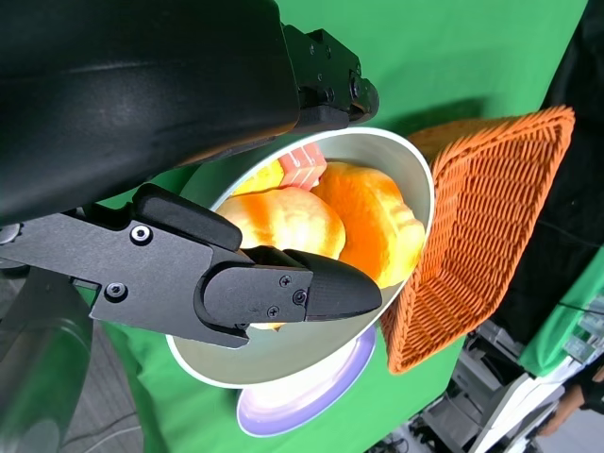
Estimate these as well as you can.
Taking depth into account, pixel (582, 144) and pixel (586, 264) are 27.2 cm apart.
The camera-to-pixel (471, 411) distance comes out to 379.3 cm.
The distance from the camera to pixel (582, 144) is 73.3 cm.
